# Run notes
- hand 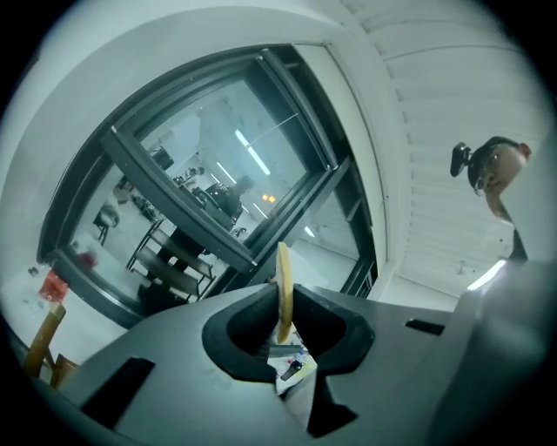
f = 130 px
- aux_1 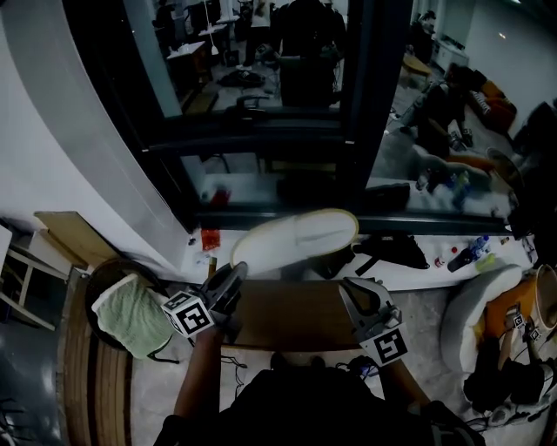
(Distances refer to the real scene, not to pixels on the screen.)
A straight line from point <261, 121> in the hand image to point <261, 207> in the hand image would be 515 millimetres long.
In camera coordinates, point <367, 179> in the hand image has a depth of 1045 millimetres.
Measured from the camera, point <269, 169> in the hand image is 746 millimetres away.
